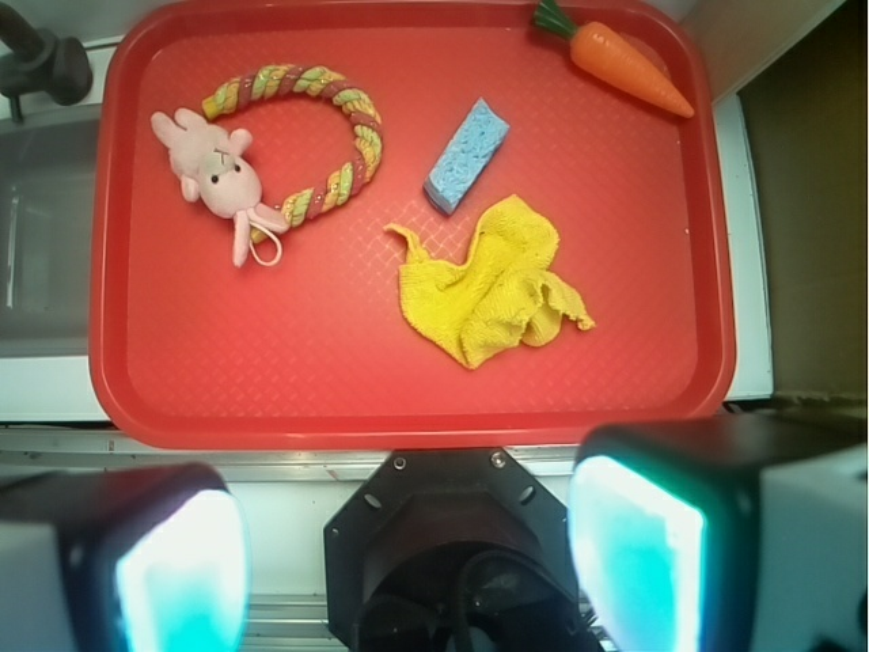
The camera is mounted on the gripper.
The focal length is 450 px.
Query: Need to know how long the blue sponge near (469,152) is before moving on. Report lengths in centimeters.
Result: 6.8 cm
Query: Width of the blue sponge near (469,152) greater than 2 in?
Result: No
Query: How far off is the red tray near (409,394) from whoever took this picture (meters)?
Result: 0.279 m
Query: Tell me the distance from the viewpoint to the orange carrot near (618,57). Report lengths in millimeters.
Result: 279 mm
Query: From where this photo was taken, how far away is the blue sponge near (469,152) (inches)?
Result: 10.6 in
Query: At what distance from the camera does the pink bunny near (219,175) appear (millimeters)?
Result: 245 mm
